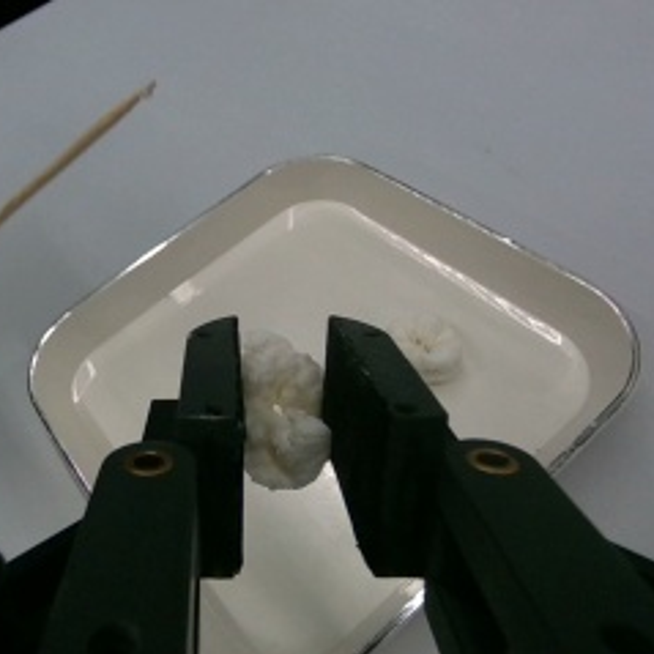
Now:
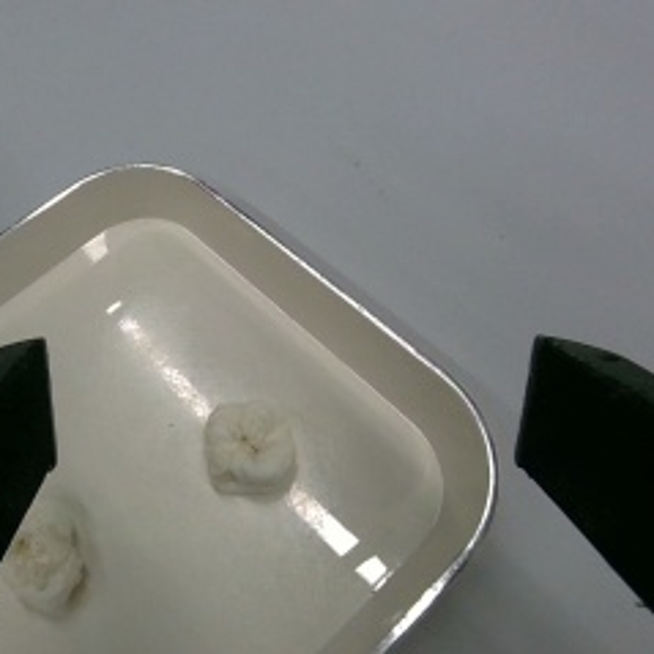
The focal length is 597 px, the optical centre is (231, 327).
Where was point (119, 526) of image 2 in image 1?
hidden
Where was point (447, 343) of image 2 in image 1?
[580, 275]
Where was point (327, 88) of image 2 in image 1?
[456, 98]
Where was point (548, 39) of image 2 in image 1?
[653, 45]
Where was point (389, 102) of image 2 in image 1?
[513, 104]
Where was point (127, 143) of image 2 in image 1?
[292, 150]
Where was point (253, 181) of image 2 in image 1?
[400, 170]
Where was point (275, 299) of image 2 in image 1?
[430, 249]
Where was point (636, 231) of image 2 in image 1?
out of view
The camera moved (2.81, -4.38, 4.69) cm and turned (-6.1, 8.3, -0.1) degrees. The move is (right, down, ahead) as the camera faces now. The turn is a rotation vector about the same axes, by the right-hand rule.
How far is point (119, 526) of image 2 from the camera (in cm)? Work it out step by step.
Same point in image 1: hidden, so can't triangulate
Estimated depth ≈ 14.8 cm
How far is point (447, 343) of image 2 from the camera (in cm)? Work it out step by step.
Same point in image 1: (580, 275)
Lens distortion: small
Without the rotation = (580, 275) rotated by (6.1, -8.3, 0.1) degrees = (476, 216)
Parallax in y = 216 − 343 = -127 px
Pixels from centre = 216 − 327 = -111 px
Depth = (focal length × move down − pixels from centre × move ahead) / parallax = (597 × (-4.38) − (-111) × 4.69) / (-127) = (-2614.86 − (-520.59)) / (-127) = -2094.27 / (-127) = 16.5 cm
